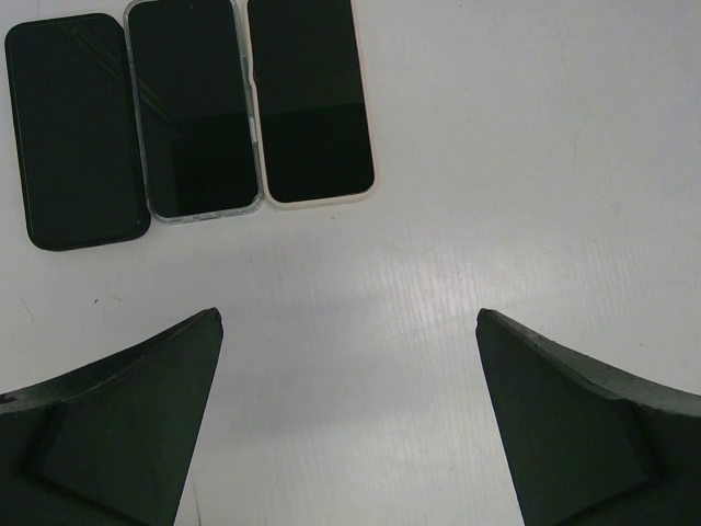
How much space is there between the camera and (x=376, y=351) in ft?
0.930

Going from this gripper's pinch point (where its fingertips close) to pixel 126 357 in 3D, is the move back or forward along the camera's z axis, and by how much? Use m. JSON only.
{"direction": "back", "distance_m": 0.050}

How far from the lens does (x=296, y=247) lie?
0.285m

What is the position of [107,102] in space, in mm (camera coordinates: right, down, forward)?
(-159, -109, 276)

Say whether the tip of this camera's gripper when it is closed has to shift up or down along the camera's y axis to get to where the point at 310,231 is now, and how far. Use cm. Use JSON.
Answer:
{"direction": "up", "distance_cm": 4.2}

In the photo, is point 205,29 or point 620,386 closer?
point 620,386

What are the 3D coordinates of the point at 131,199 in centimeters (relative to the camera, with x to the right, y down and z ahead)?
(-14.2, -4.5, 27.4)

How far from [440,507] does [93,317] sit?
25.9cm

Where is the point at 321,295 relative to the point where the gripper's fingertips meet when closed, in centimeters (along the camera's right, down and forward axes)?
(-1.9, 0.0, 13.5)

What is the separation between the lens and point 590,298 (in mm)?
291

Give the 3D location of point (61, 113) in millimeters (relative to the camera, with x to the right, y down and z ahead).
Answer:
(-188, -101, 275)

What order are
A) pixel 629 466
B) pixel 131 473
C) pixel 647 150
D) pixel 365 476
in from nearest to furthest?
pixel 629 466, pixel 131 473, pixel 365 476, pixel 647 150

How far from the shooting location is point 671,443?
0.058 meters

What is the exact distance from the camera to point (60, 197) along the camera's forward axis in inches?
10.71

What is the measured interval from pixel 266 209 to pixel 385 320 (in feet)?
0.353

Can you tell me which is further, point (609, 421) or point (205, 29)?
point (205, 29)

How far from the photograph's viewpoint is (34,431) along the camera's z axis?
0.063 m

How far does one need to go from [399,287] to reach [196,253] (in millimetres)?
136

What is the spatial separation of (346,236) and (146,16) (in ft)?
0.643

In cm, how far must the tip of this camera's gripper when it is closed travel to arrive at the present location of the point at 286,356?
14.4

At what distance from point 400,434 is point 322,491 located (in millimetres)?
62

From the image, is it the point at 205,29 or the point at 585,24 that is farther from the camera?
the point at 585,24

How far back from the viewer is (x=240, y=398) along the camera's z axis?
0.278 m

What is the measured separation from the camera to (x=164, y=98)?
0.914 feet

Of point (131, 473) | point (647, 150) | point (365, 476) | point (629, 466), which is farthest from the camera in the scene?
point (647, 150)

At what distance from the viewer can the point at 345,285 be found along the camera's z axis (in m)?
0.285

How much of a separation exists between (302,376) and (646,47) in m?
0.334
